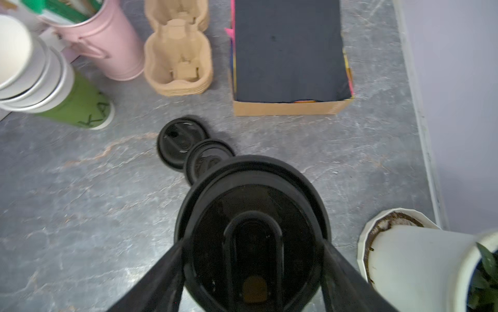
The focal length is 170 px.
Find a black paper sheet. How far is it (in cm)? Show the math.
Position in the image: (288, 48)
Endpoints: (235, 51), (342, 51)
Apparent span = 342 - 235 = 107 px
Real span ≈ 19.2 cm
Depth = focal length * real span / apparent span = 170 * 19.2 / 107 = 30.5 cm
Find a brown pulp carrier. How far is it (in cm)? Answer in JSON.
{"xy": [178, 59], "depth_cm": 32.4}
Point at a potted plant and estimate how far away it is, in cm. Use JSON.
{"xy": [404, 257], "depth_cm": 24.4}
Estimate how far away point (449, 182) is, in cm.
33.9
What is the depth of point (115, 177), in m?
0.301
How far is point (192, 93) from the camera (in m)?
0.291
